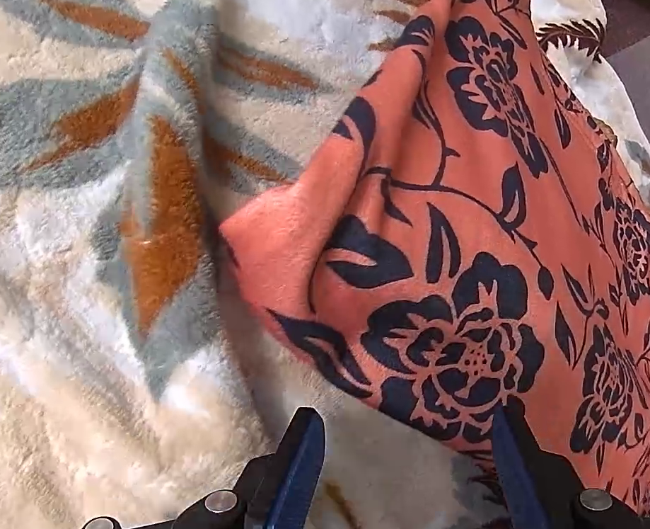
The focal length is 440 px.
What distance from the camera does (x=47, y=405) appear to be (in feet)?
0.32

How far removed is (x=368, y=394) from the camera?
147 mm

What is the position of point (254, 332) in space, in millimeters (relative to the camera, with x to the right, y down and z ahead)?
(-23, 21, 139)

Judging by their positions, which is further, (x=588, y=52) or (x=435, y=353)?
(x=588, y=52)

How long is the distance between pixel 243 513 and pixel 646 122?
59.6cm

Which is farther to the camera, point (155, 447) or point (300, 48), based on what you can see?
point (300, 48)

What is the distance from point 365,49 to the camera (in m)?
0.19

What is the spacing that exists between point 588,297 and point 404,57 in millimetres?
138

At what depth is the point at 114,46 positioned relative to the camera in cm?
12.7

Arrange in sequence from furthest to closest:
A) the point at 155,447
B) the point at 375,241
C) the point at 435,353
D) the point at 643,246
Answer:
the point at 643,246 → the point at 435,353 → the point at 375,241 → the point at 155,447

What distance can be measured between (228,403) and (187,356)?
0.64 inches

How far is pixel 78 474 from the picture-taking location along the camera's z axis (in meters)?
0.10

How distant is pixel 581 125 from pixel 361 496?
260 millimetres

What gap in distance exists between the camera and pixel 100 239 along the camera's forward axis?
4.57 inches

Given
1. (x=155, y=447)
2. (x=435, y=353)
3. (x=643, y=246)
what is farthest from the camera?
(x=643, y=246)

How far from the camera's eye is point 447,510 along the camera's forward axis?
16.9 cm

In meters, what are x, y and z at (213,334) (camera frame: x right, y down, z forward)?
(-0.030, 0.018, 0.114)

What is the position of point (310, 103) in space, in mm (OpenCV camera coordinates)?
(-7, -64, 167)

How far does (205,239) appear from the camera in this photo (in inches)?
4.91

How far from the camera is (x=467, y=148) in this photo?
15.3 cm

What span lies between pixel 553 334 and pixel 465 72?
0.388 feet

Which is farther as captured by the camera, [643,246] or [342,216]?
[643,246]

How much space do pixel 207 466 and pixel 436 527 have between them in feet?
0.38
